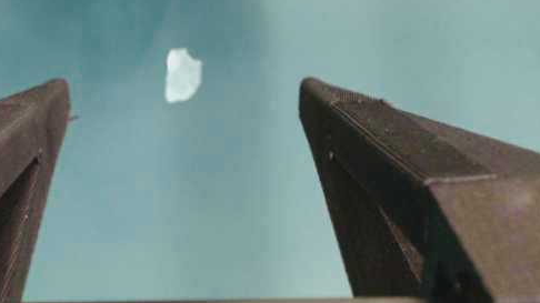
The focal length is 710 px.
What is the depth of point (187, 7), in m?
0.244
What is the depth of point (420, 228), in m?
0.102
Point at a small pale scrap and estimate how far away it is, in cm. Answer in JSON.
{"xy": [182, 76], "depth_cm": 24.1}
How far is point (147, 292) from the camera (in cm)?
23.3
